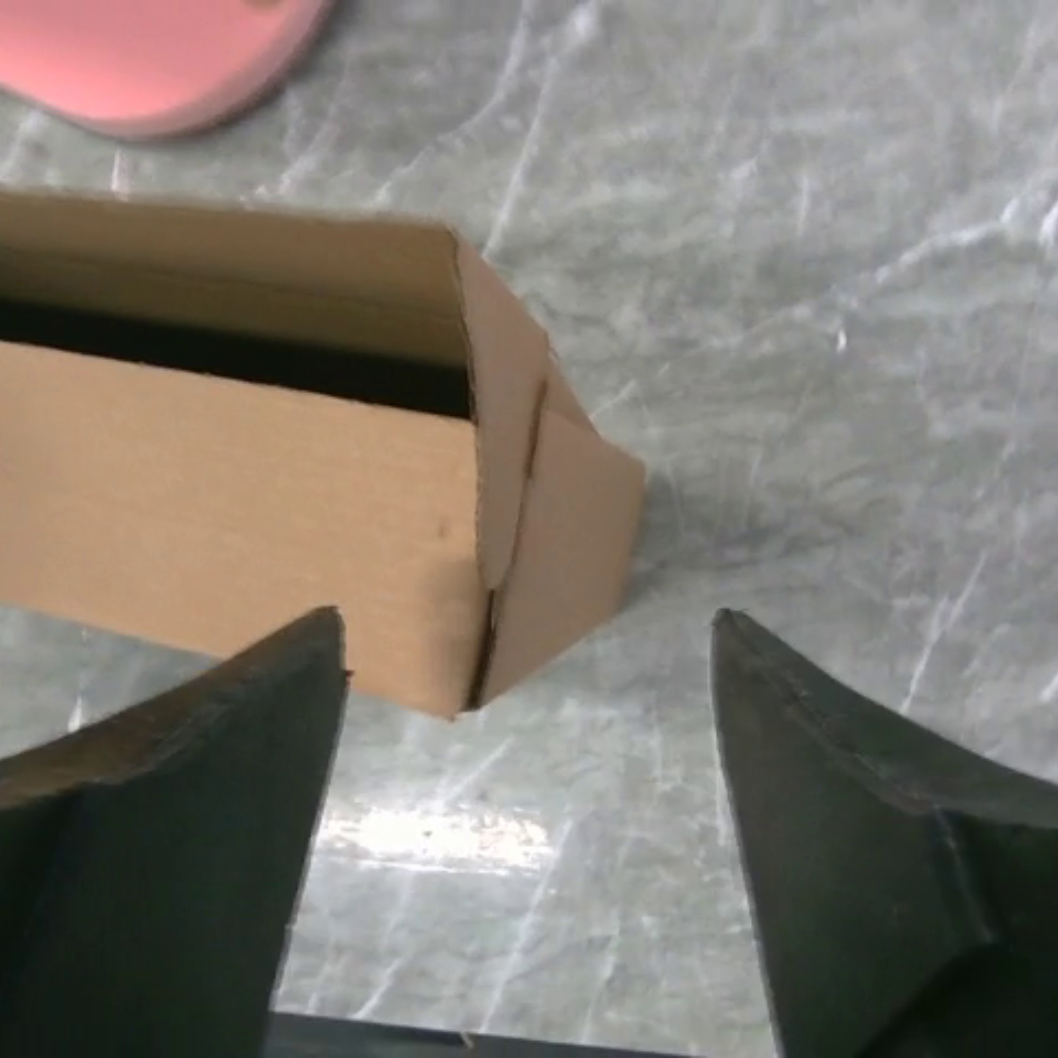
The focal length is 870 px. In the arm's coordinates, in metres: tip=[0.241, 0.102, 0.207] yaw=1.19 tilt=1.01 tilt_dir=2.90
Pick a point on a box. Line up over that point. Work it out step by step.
Box: pixel (170, 424)
Going straight down, the gripper lands at: (660, 631)
Offset right in the picture ≈ -0.083 m
Offset up in the picture ≈ 0.044 m
Picture right, in the arm's axes = (cos(yaw), sin(yaw)) = (cos(1.19), sin(1.19)) = (0.372, 0.928)
Picture up, in the arm's axes = (-sin(yaw), cos(yaw)) = (-0.928, 0.372)
Move = offset right × picture right + offset up × picture up = -0.083 × (0.372, 0.928) + 0.044 × (-0.928, 0.372) = (-0.072, -0.061) m
Target = tip + move = (0.241, 0.102) + (-0.072, -0.061) = (0.169, 0.041) m
Distance to move = √((-0.072)² + (-0.061)²) = 0.094 m
Lined up before moving (within 0.02 m)? 0.094 ≥ 0.02, so no
